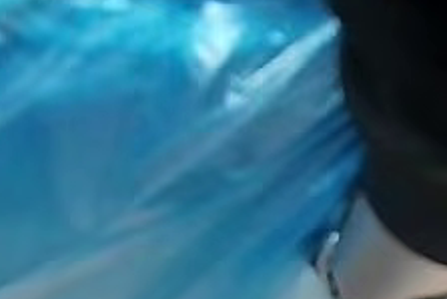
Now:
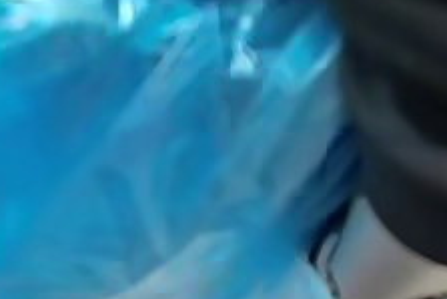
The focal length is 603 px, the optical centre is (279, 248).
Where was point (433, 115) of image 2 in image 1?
on the gripper
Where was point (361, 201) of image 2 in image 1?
on the gripper
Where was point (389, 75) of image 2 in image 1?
on the gripper
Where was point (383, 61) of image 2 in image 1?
on the gripper
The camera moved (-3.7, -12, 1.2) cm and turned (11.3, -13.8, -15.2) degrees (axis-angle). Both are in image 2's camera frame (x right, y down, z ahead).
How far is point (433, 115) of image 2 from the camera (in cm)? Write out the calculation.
Same point in image 1: it moves with the camera, so can't triangulate
Depth ~ 6.2 cm
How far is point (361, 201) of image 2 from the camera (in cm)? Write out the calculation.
Same point in image 1: it moves with the camera, so can't triangulate
Depth ~ 8.6 cm
